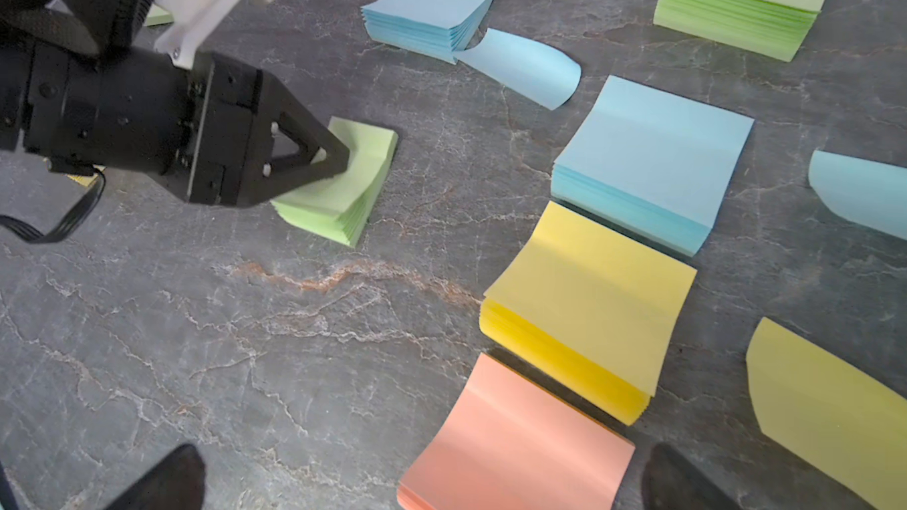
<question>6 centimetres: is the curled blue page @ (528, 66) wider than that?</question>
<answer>no</answer>
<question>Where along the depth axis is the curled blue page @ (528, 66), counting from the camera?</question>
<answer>approximately 0.293 metres</answer>
